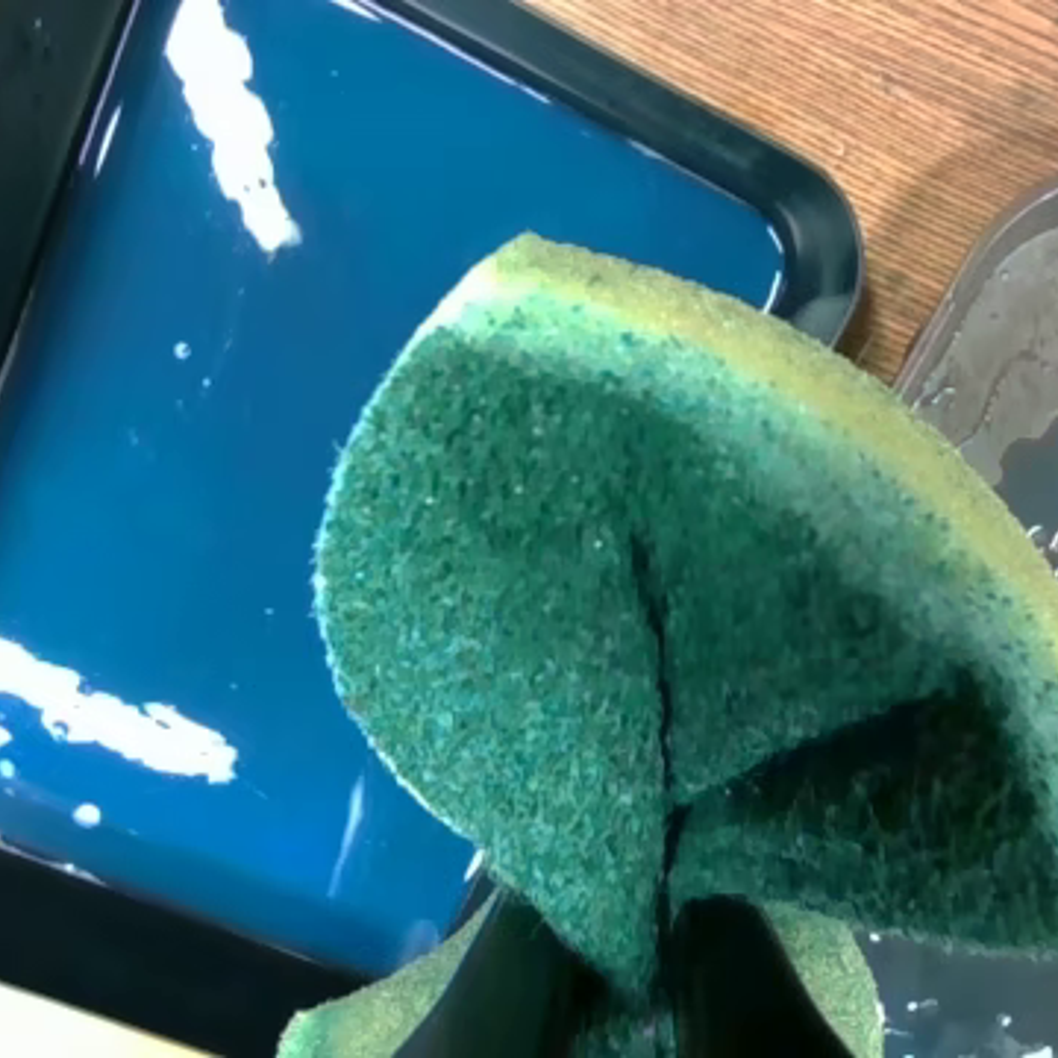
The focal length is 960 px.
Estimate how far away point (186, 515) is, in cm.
25.5
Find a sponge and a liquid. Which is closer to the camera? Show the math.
Sponge: at (727, 671), depth ≈ 7.5 cm
Liquid: at (119, 733), depth ≈ 26.8 cm
Compare the depths: 7.5 < 26.8
Closer to the camera: sponge
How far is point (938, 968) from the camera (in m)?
0.308
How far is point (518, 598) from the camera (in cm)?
7.4
